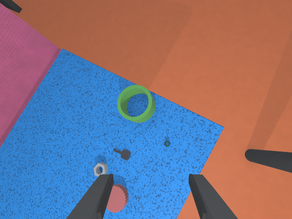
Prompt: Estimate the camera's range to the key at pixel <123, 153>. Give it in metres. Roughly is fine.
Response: 0.41 metres

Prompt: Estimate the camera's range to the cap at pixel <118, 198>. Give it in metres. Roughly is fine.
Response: 0.37 metres

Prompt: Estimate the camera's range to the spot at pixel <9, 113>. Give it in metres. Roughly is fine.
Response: 0.61 metres

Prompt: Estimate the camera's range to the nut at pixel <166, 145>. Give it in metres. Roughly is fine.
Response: 0.39 metres

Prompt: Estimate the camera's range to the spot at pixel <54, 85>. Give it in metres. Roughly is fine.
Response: 0.53 metres

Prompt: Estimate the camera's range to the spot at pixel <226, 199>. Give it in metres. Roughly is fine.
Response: 1.08 metres

